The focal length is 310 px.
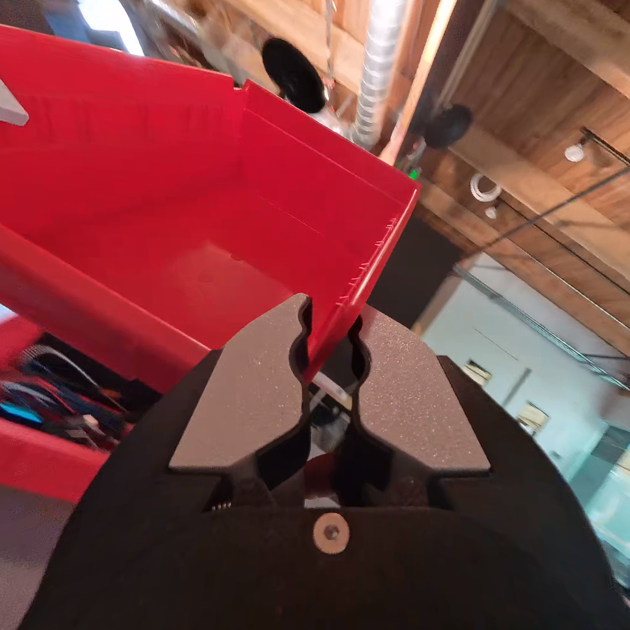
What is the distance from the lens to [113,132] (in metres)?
0.221

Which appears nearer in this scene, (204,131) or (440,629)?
(440,629)

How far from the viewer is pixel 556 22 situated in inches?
69.54

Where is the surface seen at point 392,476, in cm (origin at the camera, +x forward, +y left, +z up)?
(6.7, -1.8, -3.6)

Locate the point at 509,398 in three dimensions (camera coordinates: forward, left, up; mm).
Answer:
(4648, -3071, -1310)

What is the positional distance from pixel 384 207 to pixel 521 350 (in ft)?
17.800

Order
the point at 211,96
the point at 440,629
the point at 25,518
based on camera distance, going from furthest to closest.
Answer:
the point at 211,96 > the point at 25,518 > the point at 440,629

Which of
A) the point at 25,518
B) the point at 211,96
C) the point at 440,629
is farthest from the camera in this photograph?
the point at 211,96

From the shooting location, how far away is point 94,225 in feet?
0.752

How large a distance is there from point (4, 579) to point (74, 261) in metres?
0.195

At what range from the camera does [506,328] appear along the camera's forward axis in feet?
15.394

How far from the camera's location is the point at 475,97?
2.769m

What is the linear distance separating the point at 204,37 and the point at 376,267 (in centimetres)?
455.4

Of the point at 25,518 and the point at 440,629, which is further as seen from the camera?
the point at 25,518

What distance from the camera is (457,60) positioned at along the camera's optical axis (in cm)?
208.9

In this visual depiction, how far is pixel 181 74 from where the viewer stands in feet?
0.815

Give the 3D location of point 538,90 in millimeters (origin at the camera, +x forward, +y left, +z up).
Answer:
(2377, -1774, 1769)

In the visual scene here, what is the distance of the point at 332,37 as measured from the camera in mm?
3104

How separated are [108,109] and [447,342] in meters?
5.105

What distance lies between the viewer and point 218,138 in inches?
12.46

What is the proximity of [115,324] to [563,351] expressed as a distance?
602.5 cm

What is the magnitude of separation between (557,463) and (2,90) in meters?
6.384
